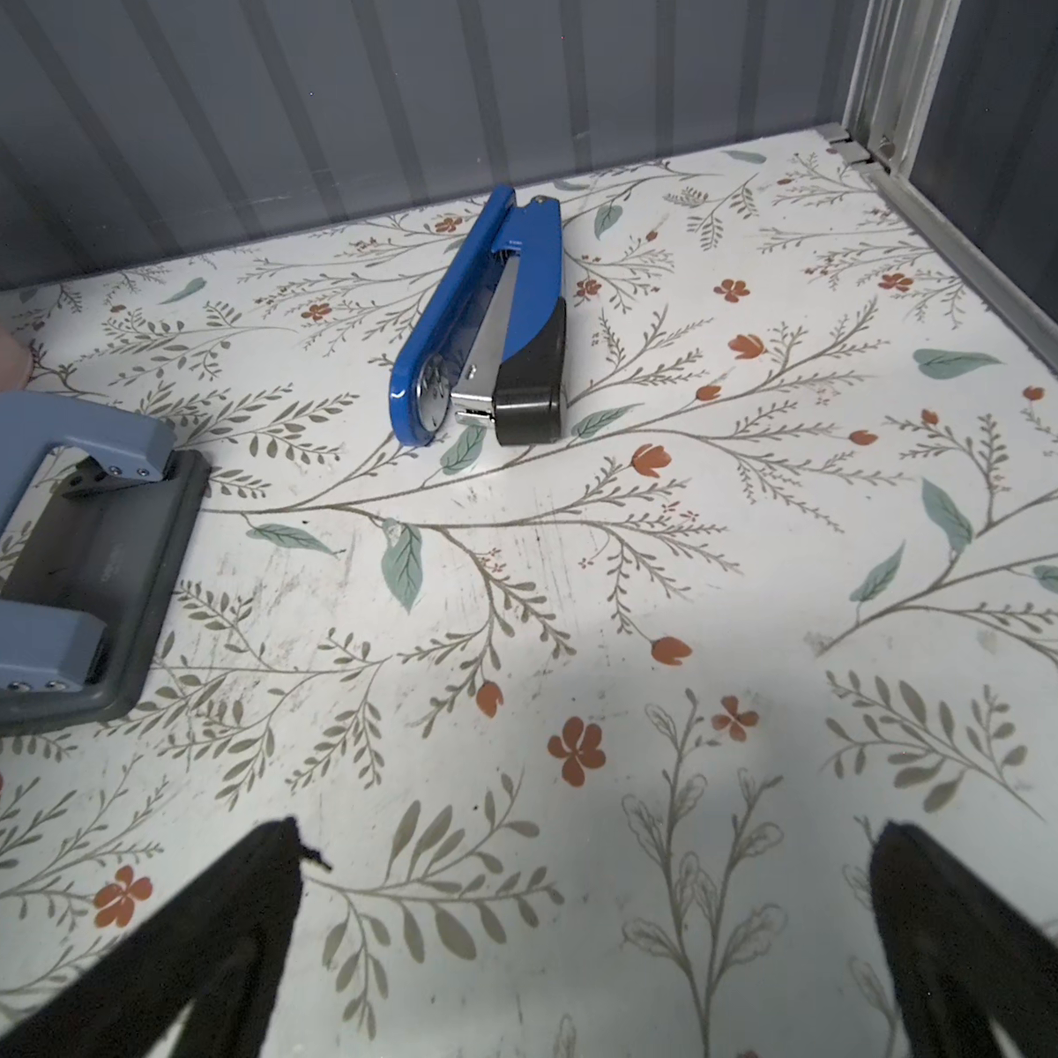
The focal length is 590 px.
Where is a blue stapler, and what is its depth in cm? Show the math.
Pixel: (480, 365)
Edge pixels: (422, 316), (565, 316)
Span in the image = 565 - 422 = 143 px
Real span ~ 5.6 cm
Distance from the camera = focal length * real span / span in the image = 590 * 5.6 / 143 = 23.1 cm
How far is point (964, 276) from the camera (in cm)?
27.4
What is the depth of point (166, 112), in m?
0.350
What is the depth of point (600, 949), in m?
0.141
